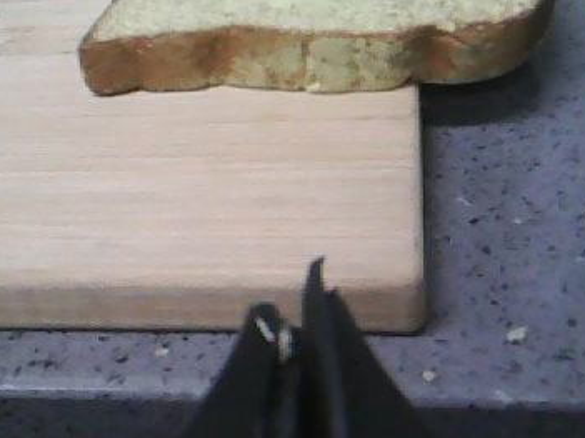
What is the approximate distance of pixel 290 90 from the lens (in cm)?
24.7

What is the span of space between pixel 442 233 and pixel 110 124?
10.2 centimetres

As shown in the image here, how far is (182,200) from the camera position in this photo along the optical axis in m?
0.21

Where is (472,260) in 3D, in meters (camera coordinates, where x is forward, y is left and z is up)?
(0.205, -0.044, -0.010)

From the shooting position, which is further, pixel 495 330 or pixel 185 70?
pixel 185 70

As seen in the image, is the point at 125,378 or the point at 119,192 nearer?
the point at 125,378

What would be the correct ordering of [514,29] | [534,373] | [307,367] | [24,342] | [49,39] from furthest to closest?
[49,39], [514,29], [24,342], [534,373], [307,367]

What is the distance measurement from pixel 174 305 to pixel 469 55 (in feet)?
0.36

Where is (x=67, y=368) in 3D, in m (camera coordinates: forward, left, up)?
(0.191, 0.051, -0.034)

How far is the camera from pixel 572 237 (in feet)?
0.68

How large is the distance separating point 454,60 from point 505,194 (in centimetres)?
4.2

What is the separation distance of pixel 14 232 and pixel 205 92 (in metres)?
0.07

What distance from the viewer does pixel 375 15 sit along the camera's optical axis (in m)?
0.24

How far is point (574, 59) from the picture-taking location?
275 mm

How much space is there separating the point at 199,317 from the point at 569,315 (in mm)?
84

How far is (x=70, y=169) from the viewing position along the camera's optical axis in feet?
0.74

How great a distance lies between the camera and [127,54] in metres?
0.25

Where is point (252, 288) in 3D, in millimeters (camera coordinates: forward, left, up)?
(185, 9, -15)

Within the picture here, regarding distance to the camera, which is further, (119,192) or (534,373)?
(119,192)

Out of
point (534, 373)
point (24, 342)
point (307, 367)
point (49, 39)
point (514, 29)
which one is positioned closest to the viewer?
point (307, 367)

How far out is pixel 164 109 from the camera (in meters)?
0.25

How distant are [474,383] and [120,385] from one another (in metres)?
0.08

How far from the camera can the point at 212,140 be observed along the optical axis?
9.07 inches
